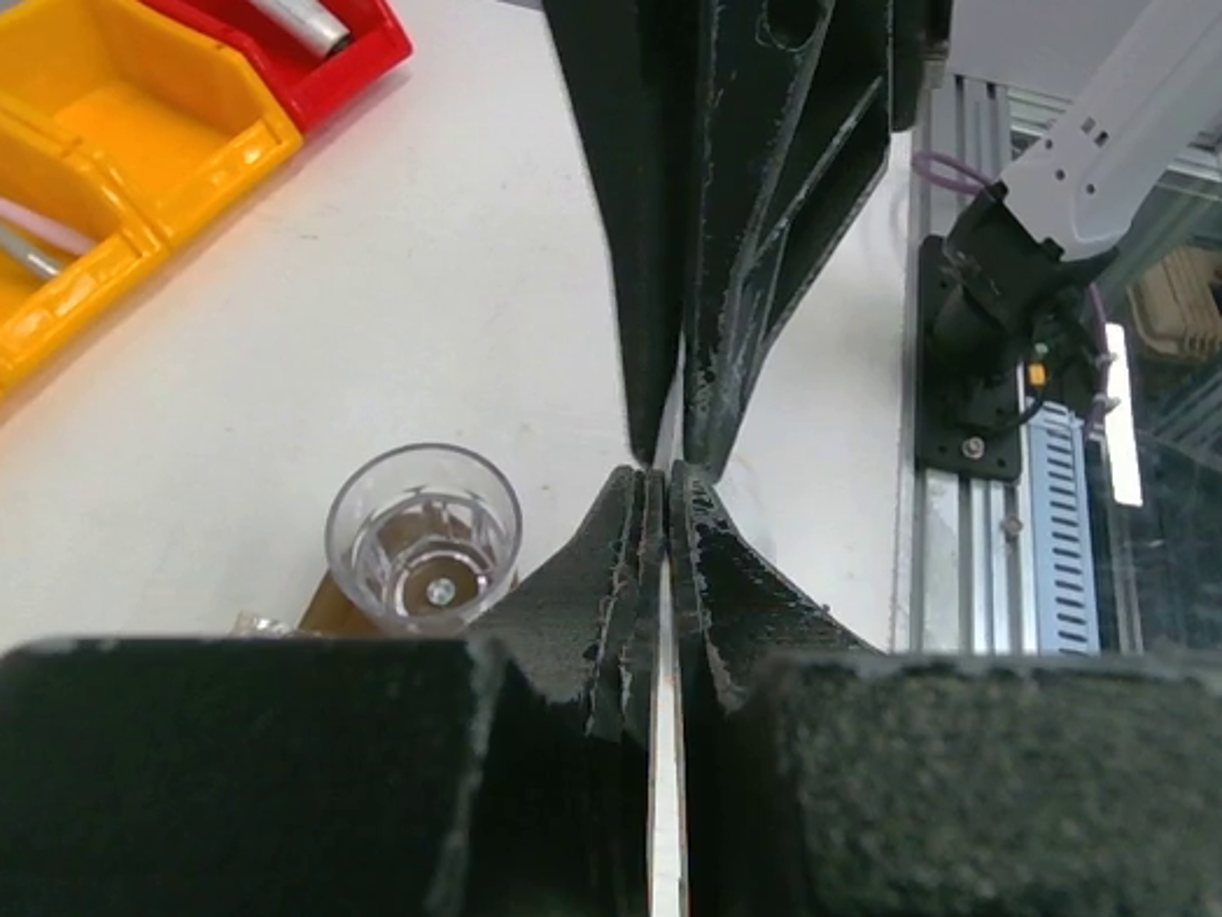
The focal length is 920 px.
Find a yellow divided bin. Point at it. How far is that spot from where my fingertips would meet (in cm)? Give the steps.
Where the fingertips would meet: at (666, 488), depth ≈ 14.9 cm
Yellow divided bin: at (82, 64), depth ≈ 62.8 cm
Ahead = object depth - fingertip depth = 62.8 - 14.9 = 47.9 cm
Right of the fingertips ≈ -40.5 cm
Down from the fingertips ≈ -23.6 cm
Total distance = √(ahead² + right² + down²) = √(47.9² + (-40.5)² + (-23.6)²) = 67.0 cm
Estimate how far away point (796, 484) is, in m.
0.566
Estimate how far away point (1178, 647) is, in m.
0.545
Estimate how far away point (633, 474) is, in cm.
13.8
